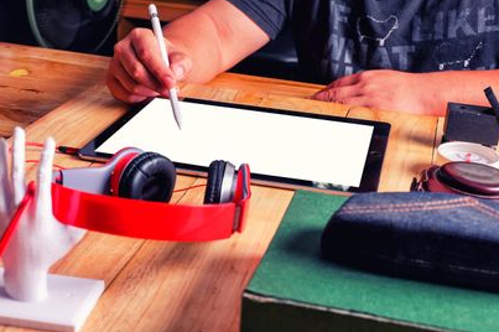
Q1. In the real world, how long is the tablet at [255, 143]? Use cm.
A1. 30 cm

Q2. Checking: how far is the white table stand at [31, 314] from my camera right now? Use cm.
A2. 79 cm

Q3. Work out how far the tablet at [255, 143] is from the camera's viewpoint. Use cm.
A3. 112 cm

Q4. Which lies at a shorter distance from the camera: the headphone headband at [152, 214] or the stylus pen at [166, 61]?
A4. the headphone headband

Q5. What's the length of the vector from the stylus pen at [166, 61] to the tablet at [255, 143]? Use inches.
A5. 7 in

